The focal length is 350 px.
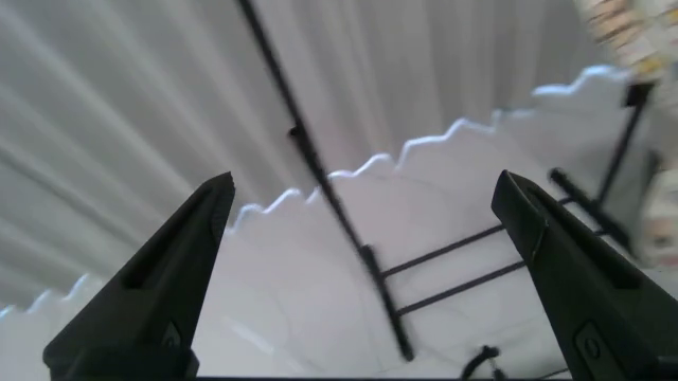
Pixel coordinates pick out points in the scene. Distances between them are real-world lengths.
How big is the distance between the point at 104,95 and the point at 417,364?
1.205m

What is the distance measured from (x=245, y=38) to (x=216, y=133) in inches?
13.72

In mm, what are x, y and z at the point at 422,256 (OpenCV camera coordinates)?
(296, 211, 1169)

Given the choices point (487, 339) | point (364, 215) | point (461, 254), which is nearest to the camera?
point (487, 339)

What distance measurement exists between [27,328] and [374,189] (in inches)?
65.80

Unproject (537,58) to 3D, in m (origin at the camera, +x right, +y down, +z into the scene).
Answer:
(0.765, -0.517, 1.282)

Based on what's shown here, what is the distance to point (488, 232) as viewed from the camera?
45.33 inches

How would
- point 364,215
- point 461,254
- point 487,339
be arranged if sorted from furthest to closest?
point 364,215
point 461,254
point 487,339

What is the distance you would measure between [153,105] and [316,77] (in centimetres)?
53.5

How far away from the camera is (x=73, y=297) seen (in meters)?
1.559

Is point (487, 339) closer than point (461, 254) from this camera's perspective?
Yes

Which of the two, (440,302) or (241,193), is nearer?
(440,302)

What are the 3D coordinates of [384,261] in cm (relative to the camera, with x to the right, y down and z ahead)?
(17.0, 23.5, 120.3)

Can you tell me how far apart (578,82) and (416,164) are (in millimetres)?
763

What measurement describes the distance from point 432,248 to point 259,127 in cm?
74.5

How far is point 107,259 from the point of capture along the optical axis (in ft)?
4.794

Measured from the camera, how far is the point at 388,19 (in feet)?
3.527

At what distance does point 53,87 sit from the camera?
3.174ft

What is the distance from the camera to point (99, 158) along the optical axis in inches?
44.63

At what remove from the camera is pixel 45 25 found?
866 mm

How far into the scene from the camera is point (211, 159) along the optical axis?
1289 millimetres

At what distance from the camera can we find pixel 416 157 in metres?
1.444

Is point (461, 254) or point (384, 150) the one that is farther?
point (384, 150)
